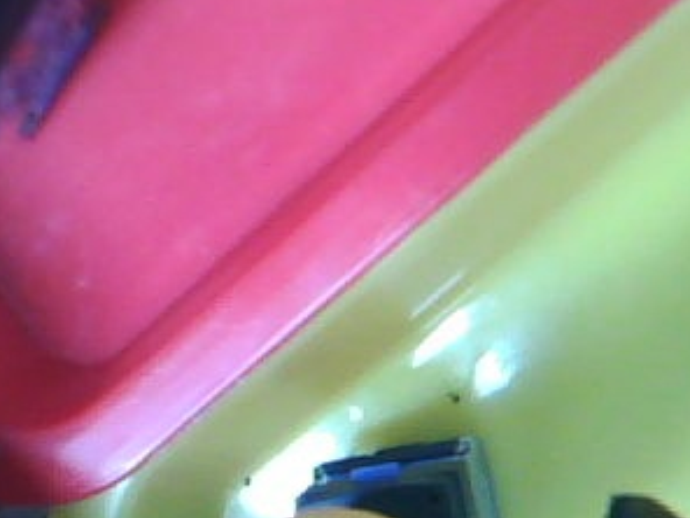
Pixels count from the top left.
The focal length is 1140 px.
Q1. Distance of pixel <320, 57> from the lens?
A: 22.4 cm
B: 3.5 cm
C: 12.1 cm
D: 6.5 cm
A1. A

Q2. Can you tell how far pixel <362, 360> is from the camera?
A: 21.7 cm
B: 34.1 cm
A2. A

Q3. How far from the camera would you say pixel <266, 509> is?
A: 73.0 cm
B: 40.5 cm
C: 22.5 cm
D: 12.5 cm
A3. C

